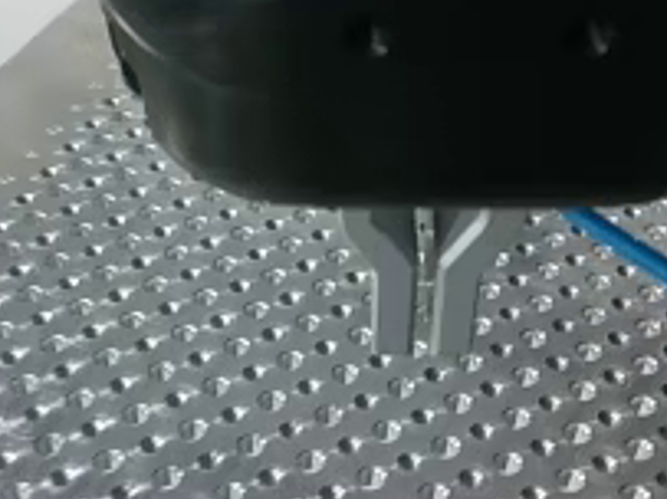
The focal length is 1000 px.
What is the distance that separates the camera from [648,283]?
0.393 m

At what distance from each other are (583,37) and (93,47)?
0.460 metres

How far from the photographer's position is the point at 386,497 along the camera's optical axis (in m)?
0.308

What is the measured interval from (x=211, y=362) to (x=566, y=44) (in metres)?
0.279

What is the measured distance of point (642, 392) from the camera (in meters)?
0.348

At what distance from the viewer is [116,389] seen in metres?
0.339

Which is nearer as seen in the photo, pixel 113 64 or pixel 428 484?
pixel 428 484

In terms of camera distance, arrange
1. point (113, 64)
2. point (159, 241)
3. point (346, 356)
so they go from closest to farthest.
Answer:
1. point (346, 356)
2. point (159, 241)
3. point (113, 64)

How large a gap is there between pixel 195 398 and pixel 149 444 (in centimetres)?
2.2

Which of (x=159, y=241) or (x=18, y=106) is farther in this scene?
(x=18, y=106)

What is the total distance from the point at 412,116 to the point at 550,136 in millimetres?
13

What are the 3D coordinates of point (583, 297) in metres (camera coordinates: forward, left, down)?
(0.384, -0.096, 0.018)

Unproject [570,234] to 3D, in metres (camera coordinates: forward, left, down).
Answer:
(0.414, -0.098, -0.006)

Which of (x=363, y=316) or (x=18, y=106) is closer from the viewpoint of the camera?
(x=363, y=316)

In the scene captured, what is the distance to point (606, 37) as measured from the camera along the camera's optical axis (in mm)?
81

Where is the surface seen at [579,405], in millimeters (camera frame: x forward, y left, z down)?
(341, -85, 54)

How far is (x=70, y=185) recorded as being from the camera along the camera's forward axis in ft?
1.381

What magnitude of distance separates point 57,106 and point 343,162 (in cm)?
40.1

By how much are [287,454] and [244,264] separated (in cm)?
9.4

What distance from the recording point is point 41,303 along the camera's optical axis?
36.6 cm

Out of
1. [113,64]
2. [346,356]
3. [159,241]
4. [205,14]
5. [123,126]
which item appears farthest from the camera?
[113,64]

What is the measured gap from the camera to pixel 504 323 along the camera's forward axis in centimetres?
37.1

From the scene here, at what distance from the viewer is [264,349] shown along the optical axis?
1.159 feet
